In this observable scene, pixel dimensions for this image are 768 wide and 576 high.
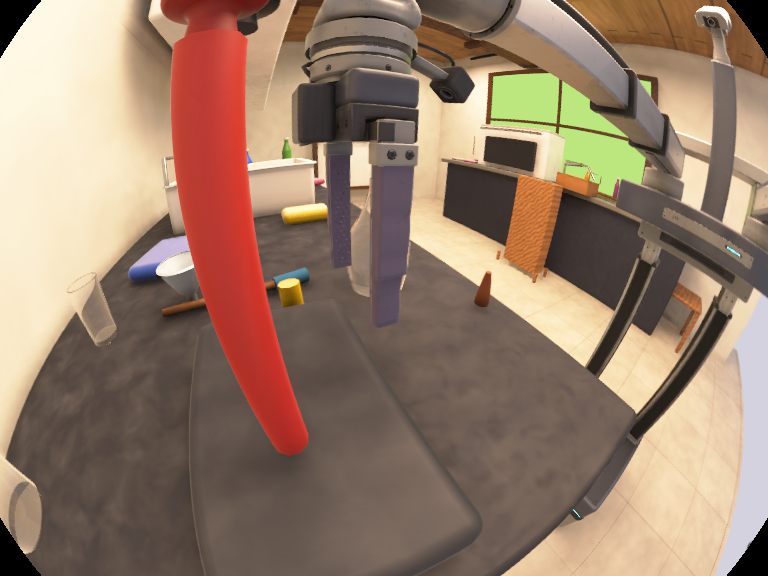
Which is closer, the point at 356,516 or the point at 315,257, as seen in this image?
the point at 356,516

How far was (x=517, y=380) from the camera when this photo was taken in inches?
9.69

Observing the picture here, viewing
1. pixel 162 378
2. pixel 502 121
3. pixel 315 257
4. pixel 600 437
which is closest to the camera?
pixel 600 437

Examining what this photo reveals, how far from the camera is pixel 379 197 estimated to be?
0.124 m

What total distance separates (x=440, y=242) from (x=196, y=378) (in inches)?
122.44

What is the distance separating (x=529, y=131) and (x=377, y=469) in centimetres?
319.7

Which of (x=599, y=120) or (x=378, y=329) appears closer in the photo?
(x=378, y=329)

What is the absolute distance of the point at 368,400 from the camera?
0.172m

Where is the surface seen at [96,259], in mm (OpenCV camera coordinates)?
(-693, -69, 380)

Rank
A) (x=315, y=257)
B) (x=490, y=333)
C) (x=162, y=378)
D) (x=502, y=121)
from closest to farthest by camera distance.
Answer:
(x=162, y=378), (x=490, y=333), (x=315, y=257), (x=502, y=121)

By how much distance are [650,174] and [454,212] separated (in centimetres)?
359.2

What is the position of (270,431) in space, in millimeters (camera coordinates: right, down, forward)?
(-49, 62, 98)

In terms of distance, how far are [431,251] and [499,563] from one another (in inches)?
112.16

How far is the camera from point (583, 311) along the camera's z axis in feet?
6.309

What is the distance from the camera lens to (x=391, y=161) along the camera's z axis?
115 millimetres

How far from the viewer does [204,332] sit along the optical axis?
0.716 feet

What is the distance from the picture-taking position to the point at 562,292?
86.51 inches

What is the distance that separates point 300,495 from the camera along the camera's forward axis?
0.361ft

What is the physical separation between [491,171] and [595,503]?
132.11 inches

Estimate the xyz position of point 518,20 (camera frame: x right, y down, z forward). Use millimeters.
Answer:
(100, -199, 110)

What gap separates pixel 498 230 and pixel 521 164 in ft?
2.993

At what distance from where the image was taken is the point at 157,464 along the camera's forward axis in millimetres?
135

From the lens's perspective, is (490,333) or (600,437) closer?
(600,437)
